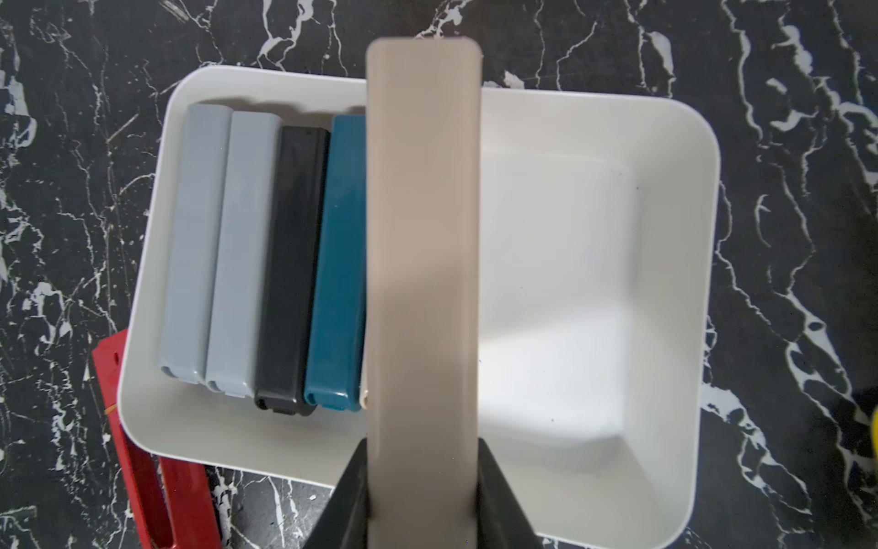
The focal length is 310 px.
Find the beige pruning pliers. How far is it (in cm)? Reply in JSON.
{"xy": [423, 238], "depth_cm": 6.5}
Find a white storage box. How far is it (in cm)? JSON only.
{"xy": [593, 238], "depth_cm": 17.6}
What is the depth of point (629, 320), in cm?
17.1
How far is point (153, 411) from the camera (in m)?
0.161
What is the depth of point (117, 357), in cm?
18.3
